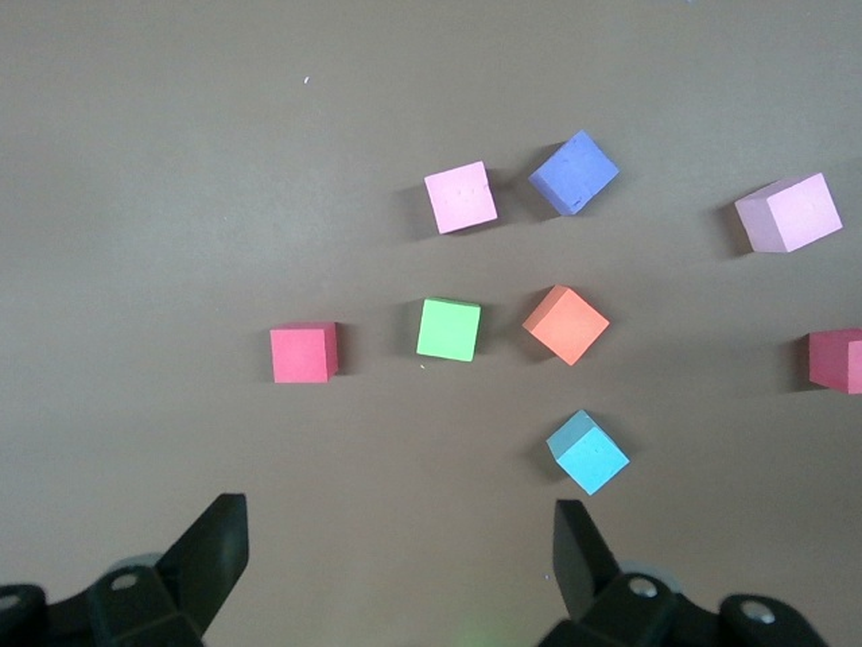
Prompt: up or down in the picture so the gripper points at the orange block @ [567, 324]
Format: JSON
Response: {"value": "up"}

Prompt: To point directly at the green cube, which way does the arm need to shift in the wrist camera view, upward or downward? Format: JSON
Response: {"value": "up"}

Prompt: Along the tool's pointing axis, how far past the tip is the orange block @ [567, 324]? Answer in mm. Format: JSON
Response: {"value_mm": 395}

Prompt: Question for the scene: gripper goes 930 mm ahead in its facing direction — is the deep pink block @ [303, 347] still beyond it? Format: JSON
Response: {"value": false}

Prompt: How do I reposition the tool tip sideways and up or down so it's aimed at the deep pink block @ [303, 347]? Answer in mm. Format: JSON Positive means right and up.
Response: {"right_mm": -133, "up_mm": 8}

